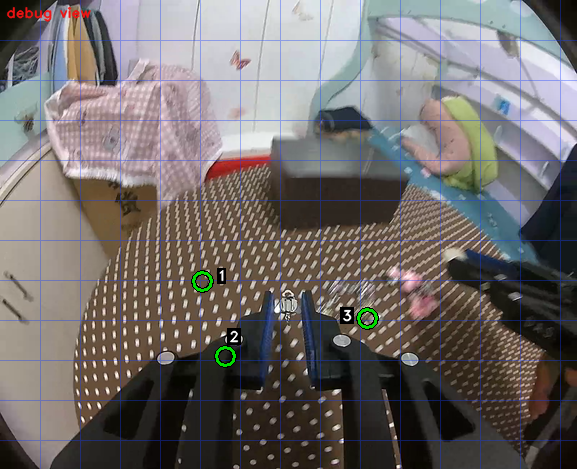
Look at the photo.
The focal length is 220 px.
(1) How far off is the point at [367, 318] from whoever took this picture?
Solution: About 17.2 cm
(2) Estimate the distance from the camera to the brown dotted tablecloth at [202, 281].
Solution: About 18.2 cm
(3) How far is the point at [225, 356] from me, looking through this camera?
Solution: About 6.9 cm
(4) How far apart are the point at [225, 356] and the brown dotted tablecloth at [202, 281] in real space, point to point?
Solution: About 12.5 cm
